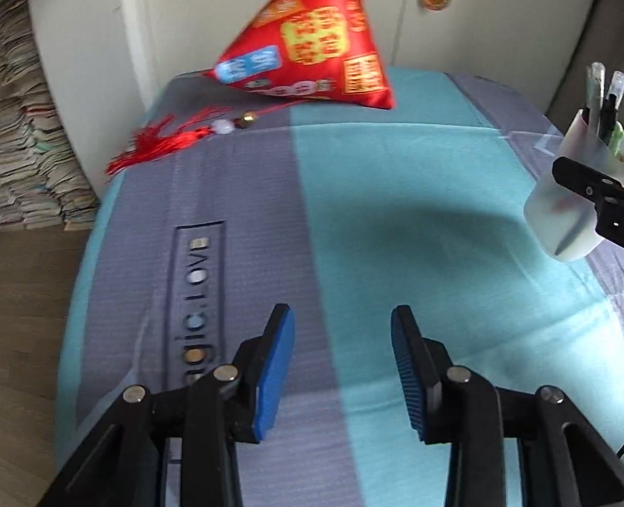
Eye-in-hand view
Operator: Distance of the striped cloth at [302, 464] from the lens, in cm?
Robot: 13.8 centimetres
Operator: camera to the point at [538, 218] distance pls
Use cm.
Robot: 18.7 centimetres
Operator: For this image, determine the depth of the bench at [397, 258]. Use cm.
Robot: 21.4 centimetres
